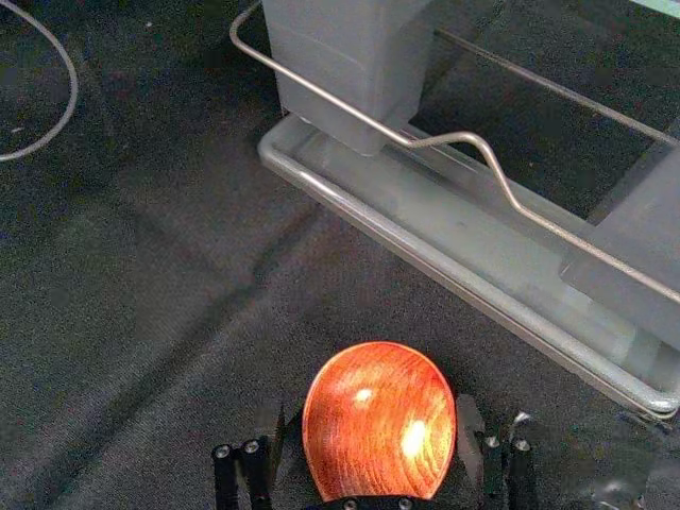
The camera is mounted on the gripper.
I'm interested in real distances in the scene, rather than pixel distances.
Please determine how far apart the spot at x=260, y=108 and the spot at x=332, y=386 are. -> 18.4 cm
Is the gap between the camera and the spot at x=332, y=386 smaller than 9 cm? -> no
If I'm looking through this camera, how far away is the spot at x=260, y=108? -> 27.0 cm
